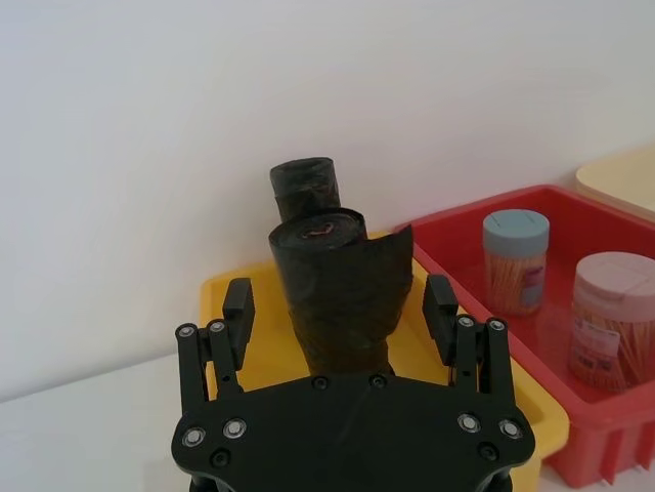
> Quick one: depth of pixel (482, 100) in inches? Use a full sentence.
The estimated depth of pixel (482, 100) from the camera is 14.7 inches.
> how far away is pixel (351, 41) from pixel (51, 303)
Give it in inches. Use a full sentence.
The real-world distance between pixel (51, 303) and pixel (351, 41) is approximately 12.6 inches.
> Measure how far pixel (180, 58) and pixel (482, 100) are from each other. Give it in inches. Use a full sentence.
Taking depth into account, pixel (180, 58) and pixel (482, 100) are 10.4 inches apart.
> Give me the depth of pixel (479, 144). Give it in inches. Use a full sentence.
By my estimate, pixel (479, 144) is 15.3 inches from the camera.
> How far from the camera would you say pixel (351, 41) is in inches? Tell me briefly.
Measured from the camera, pixel (351, 41) is 12.7 inches away.
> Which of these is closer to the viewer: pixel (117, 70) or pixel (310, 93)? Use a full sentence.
When pixel (117, 70) and pixel (310, 93) are compared by distance to the camera, the closer is pixel (117, 70).
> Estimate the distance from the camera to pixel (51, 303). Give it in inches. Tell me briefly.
The image puts pixel (51, 303) at a depth of 12.7 inches.
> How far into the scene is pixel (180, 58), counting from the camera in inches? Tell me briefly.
The camera is separated from pixel (180, 58) by 11.5 inches.
